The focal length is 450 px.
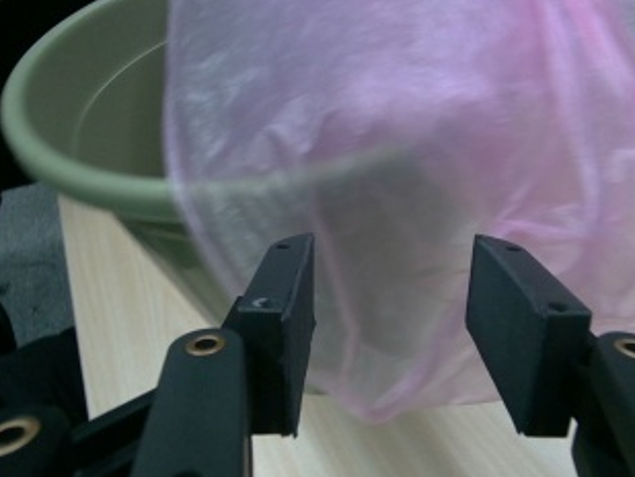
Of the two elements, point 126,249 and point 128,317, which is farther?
point 126,249

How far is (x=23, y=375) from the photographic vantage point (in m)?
0.438

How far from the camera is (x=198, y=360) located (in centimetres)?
6.4

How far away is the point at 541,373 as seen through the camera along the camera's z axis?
0.219ft

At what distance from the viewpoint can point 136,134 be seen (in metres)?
0.214

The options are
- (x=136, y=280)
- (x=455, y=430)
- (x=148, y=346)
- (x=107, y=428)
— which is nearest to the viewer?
(x=107, y=428)

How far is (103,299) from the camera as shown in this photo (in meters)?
0.365

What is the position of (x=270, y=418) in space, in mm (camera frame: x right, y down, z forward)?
(-8, 29, 74)

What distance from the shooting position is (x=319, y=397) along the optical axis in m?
0.286

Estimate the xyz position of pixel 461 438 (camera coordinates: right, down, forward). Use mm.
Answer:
(84, 117, 255)

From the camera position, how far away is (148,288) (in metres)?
0.366

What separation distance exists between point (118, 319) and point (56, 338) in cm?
18.1

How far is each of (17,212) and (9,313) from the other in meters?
0.434

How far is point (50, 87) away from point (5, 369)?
370 mm

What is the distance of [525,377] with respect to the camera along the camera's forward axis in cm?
7.0

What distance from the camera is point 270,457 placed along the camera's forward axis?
26.5 centimetres

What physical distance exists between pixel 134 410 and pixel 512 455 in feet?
0.811

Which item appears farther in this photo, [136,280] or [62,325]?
[62,325]

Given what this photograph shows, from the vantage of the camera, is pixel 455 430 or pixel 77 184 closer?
pixel 77 184

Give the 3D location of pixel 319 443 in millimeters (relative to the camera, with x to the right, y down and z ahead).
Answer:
(2, 122, 267)

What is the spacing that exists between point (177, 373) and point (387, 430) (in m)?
0.234

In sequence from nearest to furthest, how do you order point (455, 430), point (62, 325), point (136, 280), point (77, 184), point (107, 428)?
point (107, 428) → point (77, 184) → point (455, 430) → point (136, 280) → point (62, 325)

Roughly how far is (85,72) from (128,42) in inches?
1.03
